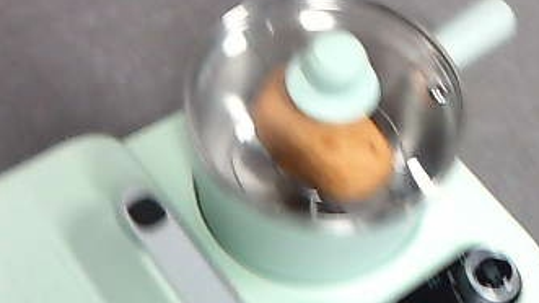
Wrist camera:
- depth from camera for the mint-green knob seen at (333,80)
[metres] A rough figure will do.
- ~0.37 m
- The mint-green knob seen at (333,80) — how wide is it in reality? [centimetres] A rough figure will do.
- ~4 cm
